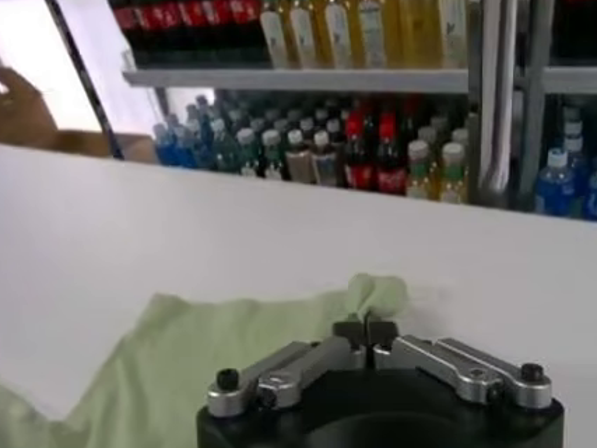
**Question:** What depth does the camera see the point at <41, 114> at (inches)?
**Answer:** 98.6

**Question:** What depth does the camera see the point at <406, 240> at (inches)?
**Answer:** 11.3

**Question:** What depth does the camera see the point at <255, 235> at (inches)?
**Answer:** 13.0

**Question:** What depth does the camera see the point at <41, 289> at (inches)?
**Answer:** 13.3

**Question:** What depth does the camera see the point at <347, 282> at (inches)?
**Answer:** 10.4

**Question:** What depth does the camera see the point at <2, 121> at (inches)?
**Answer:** 94.3

